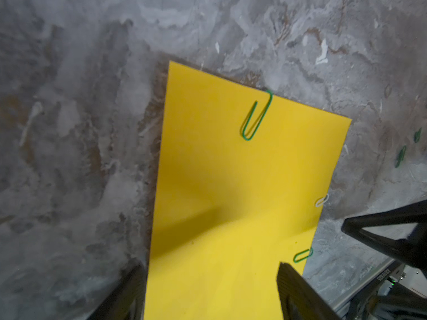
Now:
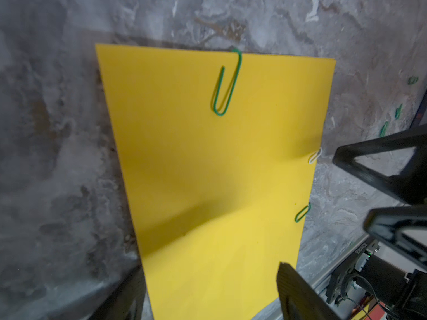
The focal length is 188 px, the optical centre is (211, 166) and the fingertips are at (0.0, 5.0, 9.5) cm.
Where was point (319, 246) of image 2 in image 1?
[336, 270]
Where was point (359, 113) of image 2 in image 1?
[374, 139]
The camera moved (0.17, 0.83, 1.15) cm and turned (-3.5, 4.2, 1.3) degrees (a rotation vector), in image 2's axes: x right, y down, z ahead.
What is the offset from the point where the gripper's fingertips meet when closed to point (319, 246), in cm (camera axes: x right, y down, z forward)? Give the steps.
Same point in image 1: (336, 270)
Lens distortion: small
With the camera's turn undone = (336, 270) rotated by (3.5, -4.2, -1.3) degrees = (316, 249)
Parallax in x = 316 − 319 = -3 px, too small to triangulate
Depth ≈ 23.1 cm
Right of the camera ≈ 13.3 cm
Down from the camera ≈ 9.2 cm
Offset = (right, down, depth) − fingertips = (13.3, 9.2, 23.1) − (0.0, 5.0, 9.5) = (13.3, 4.2, 13.6) cm
Is that point where the fingertips would close? no
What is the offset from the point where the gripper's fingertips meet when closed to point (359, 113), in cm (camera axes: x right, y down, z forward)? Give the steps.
Same point in image 1: (374, 139)
Lens distortion: small, but non-square pixels can throw off triangulation
Depth ≈ 17.8 cm
Right of the camera ≈ 14.0 cm
Down from the camera ≈ -4.7 cm
Offset = (right, down, depth) − fingertips = (14.0, -4.7, 17.8) − (0.0, 5.0, 9.5) = (14.0, -9.7, 8.3) cm
Is that point where the fingertips would close? no
